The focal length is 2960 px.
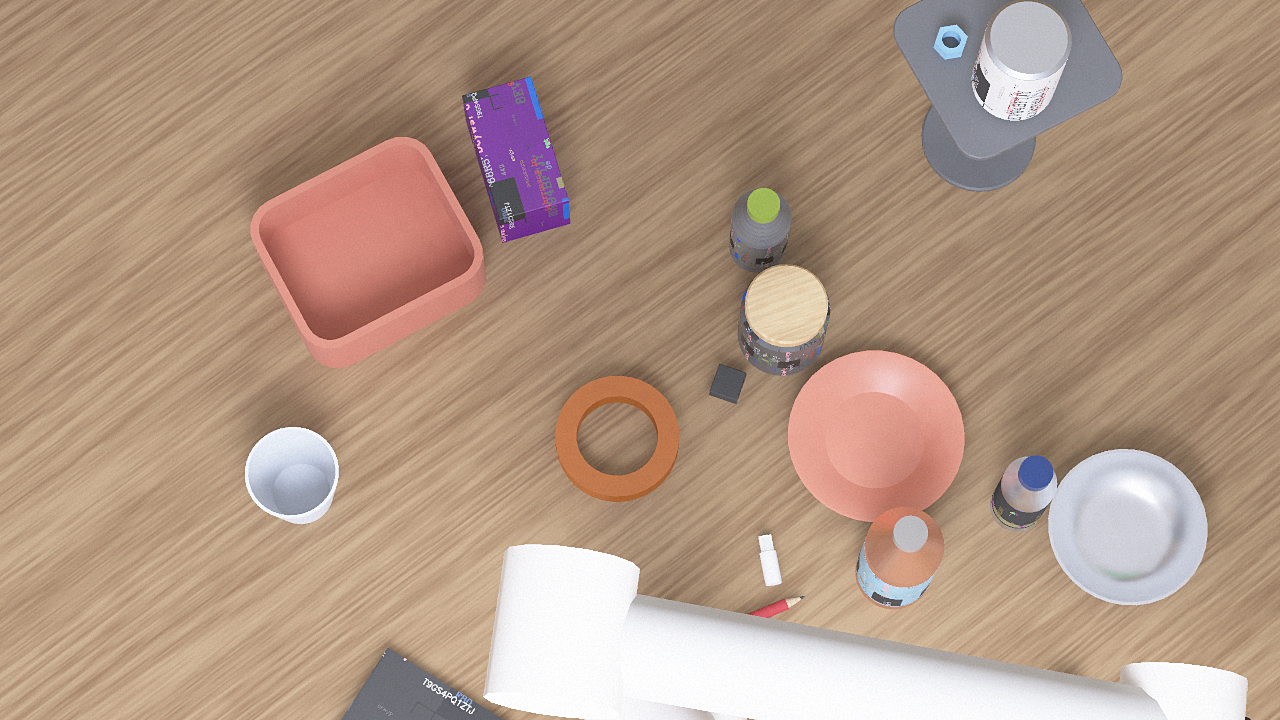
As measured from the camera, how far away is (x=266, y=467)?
2729mm

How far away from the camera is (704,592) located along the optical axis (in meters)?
2.741

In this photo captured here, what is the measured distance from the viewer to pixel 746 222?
272.4 cm

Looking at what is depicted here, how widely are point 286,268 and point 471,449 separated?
0.250 meters

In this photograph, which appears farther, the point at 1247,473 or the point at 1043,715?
the point at 1247,473

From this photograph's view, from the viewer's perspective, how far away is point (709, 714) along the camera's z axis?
2.497 m

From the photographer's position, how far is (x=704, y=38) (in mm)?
2883

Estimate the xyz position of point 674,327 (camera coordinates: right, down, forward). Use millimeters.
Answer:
(33, -31, 2807)

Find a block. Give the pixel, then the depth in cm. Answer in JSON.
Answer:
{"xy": [727, 383], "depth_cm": 277.7}

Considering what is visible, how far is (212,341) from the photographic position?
2801 mm

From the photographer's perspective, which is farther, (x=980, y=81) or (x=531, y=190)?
(x=531, y=190)

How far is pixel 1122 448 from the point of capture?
2778 mm

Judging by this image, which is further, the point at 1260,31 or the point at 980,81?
the point at 1260,31

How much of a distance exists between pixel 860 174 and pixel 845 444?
26.8 cm

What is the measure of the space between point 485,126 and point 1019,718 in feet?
2.962

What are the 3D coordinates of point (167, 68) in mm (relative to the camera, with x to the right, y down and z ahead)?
(-458, -282, 2873)

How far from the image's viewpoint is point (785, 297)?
270.2 centimetres

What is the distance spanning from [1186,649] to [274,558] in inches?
33.31
